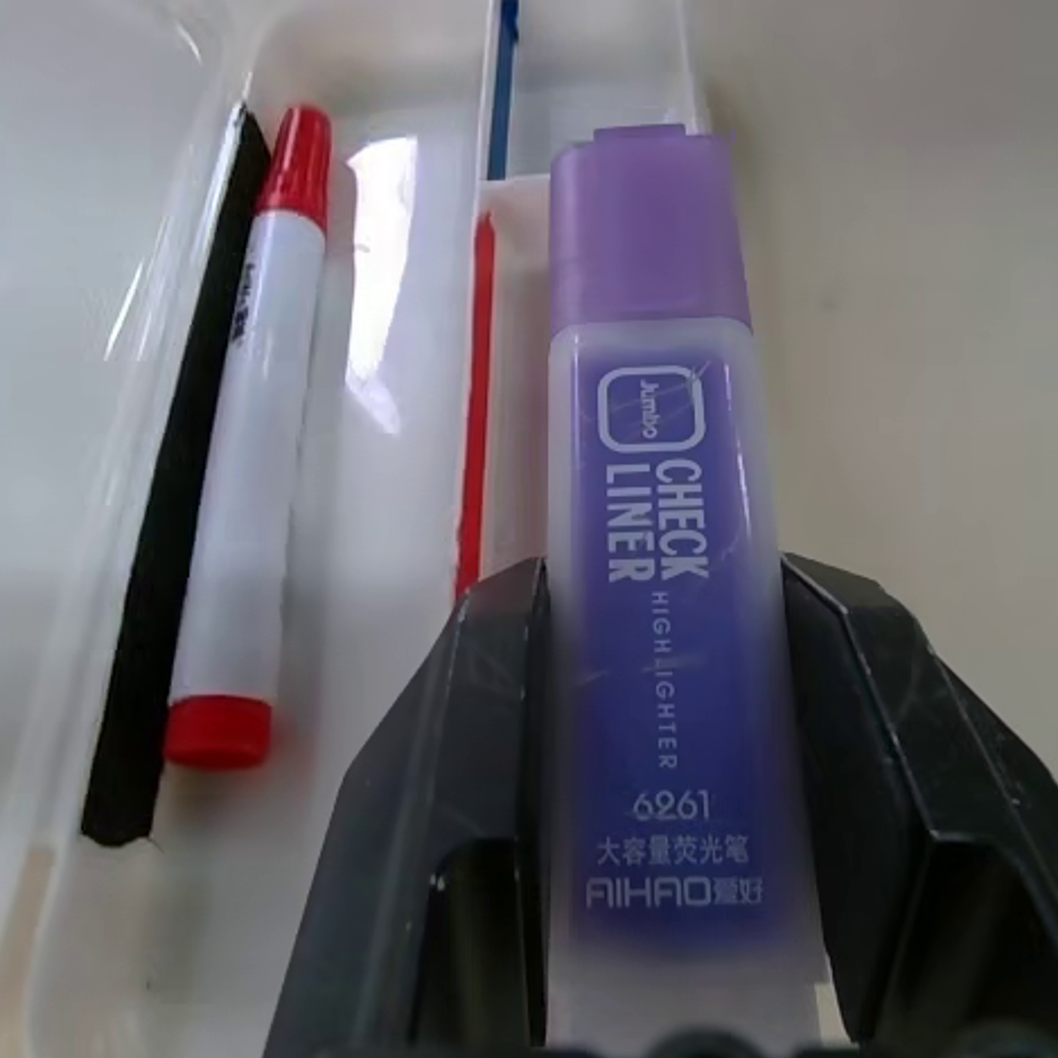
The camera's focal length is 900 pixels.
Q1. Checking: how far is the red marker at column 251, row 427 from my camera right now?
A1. It's about 143 millimeters away.

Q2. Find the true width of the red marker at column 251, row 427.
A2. That'd be about 13 millimeters.

